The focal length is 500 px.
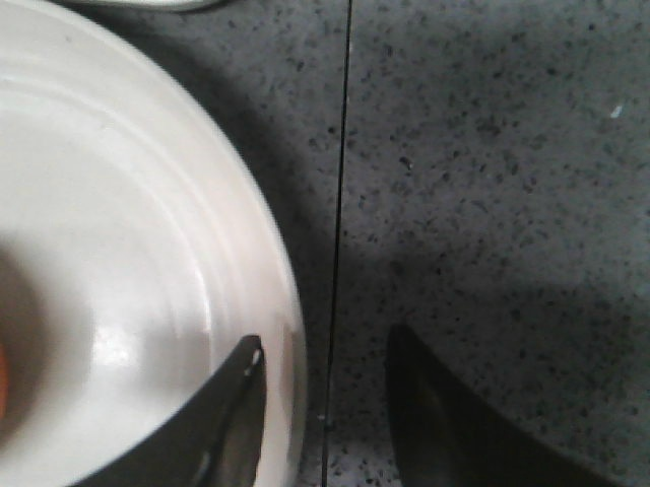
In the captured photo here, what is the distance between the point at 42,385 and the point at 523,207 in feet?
0.501

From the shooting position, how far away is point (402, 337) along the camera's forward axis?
0.353 feet

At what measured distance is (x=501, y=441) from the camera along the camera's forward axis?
69mm

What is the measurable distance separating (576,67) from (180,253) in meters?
0.130

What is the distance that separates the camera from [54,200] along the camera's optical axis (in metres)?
0.151

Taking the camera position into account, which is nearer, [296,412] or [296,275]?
[296,412]

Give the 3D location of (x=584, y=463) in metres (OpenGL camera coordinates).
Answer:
(0.077, -0.068, -0.148)

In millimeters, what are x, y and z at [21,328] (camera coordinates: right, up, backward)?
(-89, -29, -150)

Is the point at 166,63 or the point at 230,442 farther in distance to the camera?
the point at 166,63

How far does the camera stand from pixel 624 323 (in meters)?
0.149

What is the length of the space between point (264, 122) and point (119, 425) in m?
0.101

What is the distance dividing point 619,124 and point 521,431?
0.375 feet

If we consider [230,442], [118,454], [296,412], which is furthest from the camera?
[118,454]

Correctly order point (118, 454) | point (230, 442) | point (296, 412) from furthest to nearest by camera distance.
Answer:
point (118, 454), point (296, 412), point (230, 442)

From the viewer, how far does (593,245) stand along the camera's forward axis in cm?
14.9

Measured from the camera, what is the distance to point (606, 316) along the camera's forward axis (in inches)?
5.86

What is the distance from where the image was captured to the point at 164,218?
147 millimetres

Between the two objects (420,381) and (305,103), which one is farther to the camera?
(305,103)

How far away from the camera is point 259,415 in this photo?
0.097 m

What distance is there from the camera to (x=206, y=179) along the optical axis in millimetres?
135

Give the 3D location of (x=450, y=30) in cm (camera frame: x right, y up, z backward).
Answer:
(3.9, 6.0, -15.1)

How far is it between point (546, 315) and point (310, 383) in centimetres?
7.3
